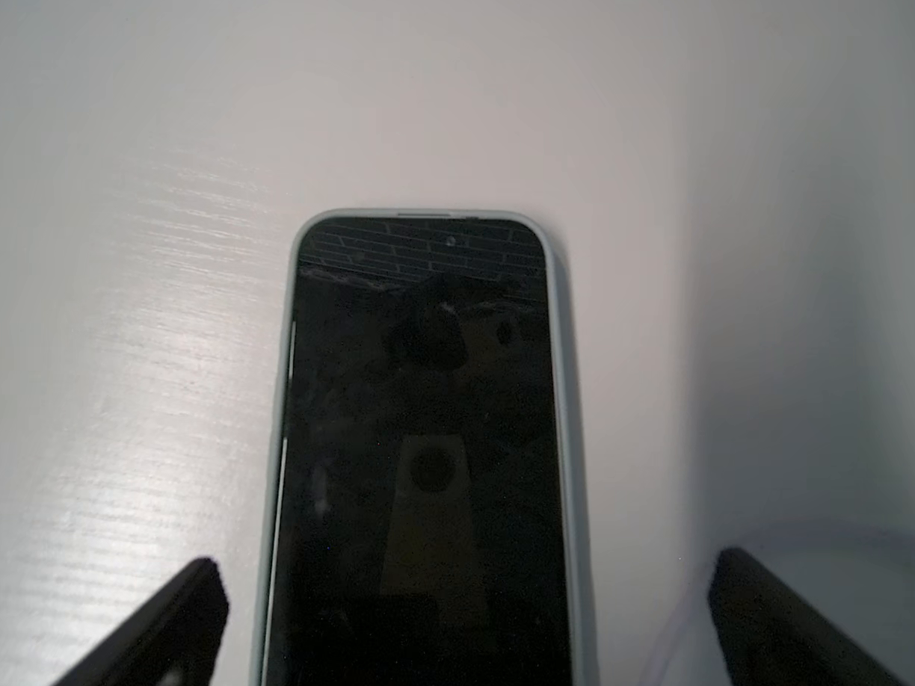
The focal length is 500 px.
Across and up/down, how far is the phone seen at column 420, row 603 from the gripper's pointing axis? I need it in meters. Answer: left: 0.01 m; down: 0.03 m
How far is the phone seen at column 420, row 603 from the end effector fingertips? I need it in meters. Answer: 0.03 m
